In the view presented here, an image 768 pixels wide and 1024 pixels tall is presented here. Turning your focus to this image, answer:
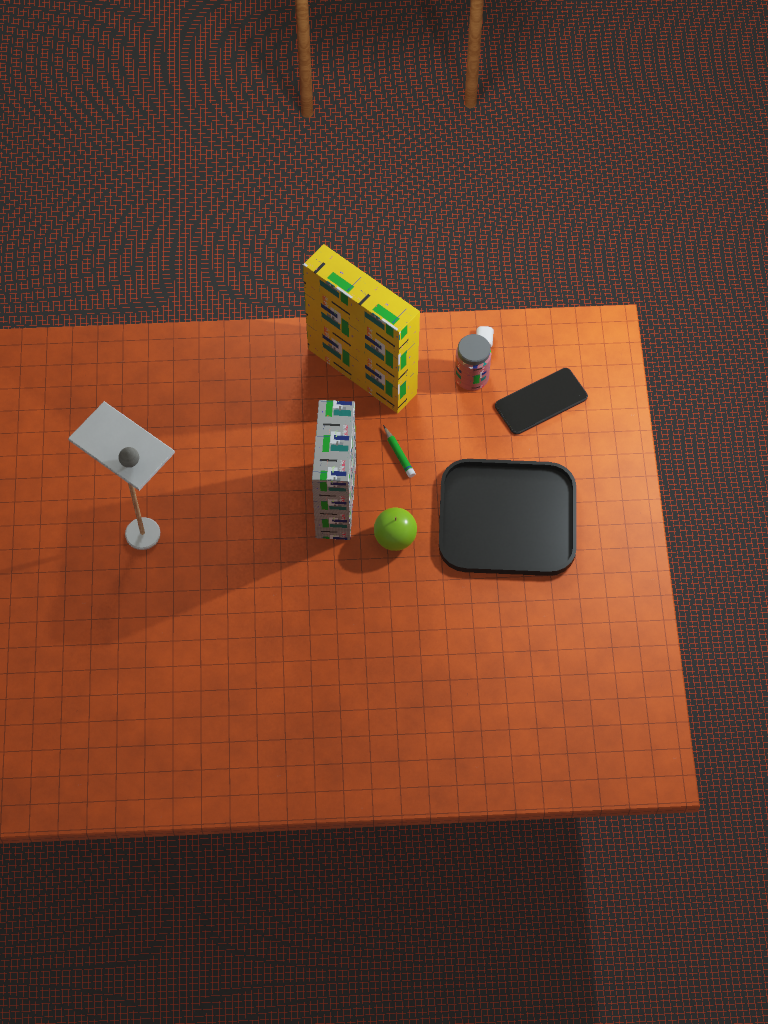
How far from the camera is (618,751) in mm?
3148

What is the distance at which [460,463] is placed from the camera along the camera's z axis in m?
3.372

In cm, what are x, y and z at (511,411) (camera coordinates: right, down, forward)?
(22.5, -17.7, 342.6)

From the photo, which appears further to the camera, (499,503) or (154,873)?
(154,873)

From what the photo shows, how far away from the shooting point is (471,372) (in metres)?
3.394

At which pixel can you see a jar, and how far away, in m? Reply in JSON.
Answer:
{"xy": [472, 362], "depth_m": 3.369}

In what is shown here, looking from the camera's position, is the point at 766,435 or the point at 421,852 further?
the point at 766,435

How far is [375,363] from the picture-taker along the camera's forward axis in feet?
10.968

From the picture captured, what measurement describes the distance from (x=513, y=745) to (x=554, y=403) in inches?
25.28

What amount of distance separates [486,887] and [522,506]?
79.4 centimetres

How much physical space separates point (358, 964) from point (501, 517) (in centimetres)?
91.0

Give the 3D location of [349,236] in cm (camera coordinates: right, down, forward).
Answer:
(-7.7, -61.7, 435.6)

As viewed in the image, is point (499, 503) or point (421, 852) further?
point (421, 852)

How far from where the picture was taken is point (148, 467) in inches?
118.98

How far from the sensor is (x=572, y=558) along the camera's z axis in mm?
3287

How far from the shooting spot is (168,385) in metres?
3.458

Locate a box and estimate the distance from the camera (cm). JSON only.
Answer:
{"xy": [361, 328], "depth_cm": 328.0}

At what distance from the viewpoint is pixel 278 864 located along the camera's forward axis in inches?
145.62

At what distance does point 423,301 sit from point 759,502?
855 millimetres
